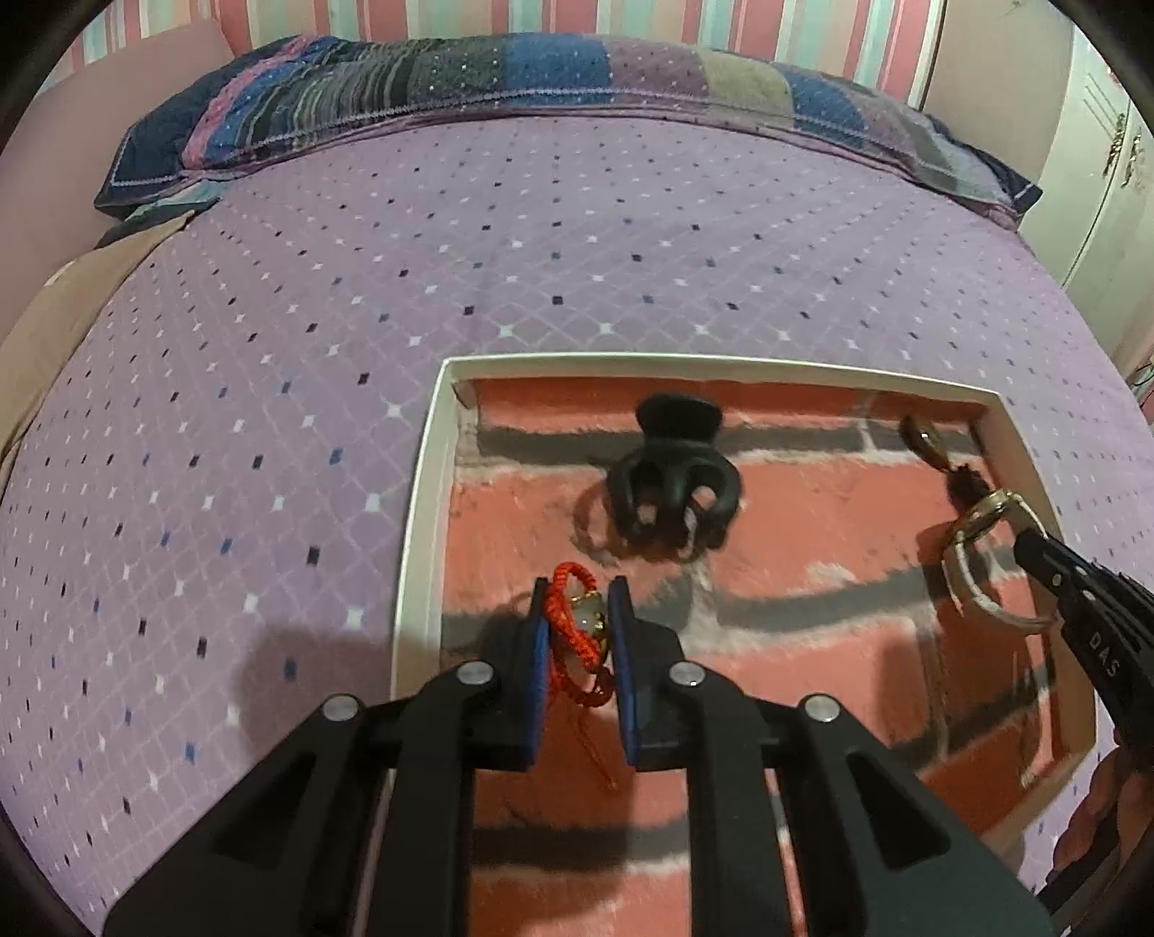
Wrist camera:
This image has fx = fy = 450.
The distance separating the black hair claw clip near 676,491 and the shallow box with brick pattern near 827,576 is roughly 8.2 centimetres.
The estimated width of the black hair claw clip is 4.5 centimetres.
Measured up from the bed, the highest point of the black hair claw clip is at 4.2 centimetres.
